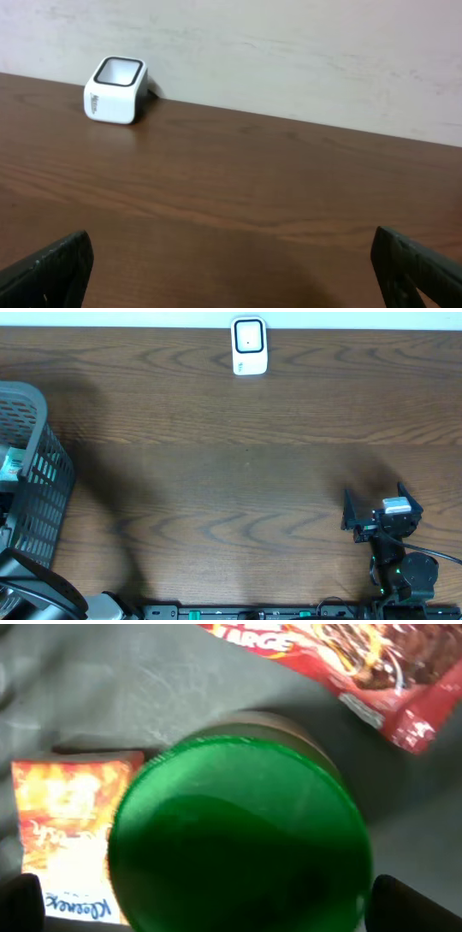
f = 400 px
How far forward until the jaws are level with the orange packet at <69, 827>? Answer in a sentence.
In the pointing direction, the distance still to close between the jaws and the orange packet at <69, 827> is 6.3 cm.

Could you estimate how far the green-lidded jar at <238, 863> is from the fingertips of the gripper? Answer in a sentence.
Right now, the green-lidded jar at <238, 863> is 1.4 cm from the gripper tips.

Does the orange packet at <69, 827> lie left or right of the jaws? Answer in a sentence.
Measured against the claw, the orange packet at <69, 827> lies left.

